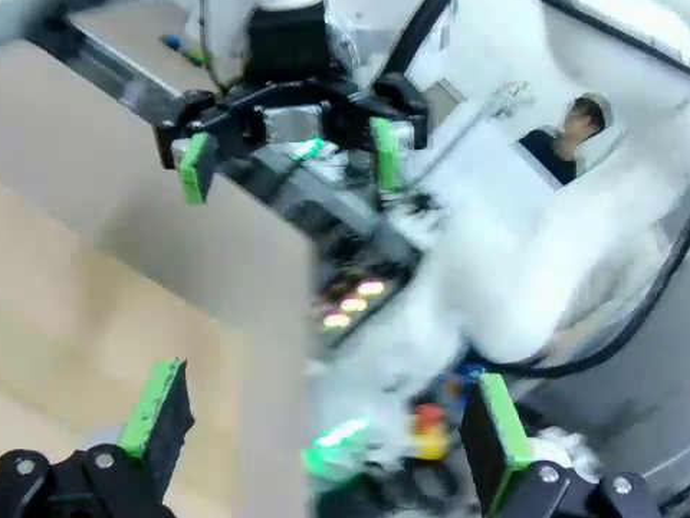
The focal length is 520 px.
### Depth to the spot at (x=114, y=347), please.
28.6 centimeters

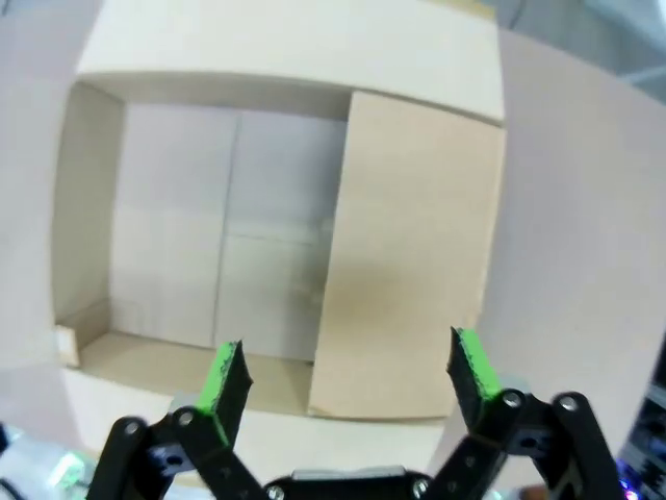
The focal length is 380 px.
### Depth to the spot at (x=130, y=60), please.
23.5 centimeters

